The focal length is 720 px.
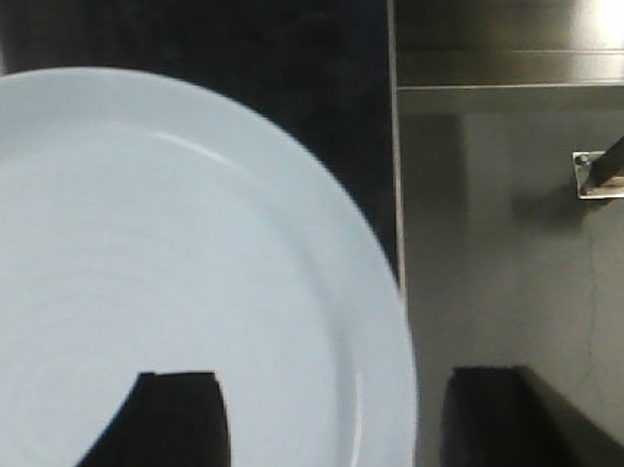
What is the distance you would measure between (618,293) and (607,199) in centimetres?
15.2

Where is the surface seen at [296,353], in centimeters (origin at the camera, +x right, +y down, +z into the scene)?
(-0.4, 3.5, 20.8)

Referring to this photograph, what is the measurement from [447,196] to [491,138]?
0.126m

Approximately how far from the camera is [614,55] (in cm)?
71.2

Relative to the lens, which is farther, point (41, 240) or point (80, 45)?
point (80, 45)

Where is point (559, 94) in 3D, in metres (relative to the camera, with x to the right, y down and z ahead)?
(0.244, -0.137, 0.709)

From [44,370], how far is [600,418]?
982 mm

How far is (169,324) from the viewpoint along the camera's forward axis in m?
0.210

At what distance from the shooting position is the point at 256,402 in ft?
0.669

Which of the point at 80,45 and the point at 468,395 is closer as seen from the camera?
the point at 468,395

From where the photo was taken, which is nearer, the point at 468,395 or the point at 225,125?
the point at 468,395

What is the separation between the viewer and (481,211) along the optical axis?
3.704 ft

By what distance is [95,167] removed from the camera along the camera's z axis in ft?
0.724

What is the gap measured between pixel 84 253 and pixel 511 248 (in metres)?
0.970

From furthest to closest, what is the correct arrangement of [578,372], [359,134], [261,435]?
[578,372] → [359,134] → [261,435]

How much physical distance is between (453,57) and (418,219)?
1.459ft

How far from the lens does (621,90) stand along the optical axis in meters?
0.706

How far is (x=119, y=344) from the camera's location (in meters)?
0.209

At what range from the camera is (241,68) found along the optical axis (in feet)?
0.781

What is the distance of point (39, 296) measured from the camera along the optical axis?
0.695 ft

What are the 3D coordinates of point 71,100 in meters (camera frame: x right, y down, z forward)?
(-0.072, -0.040, 0.217)

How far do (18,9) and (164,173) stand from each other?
81mm

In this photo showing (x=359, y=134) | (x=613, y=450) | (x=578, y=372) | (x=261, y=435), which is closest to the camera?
(x=613, y=450)
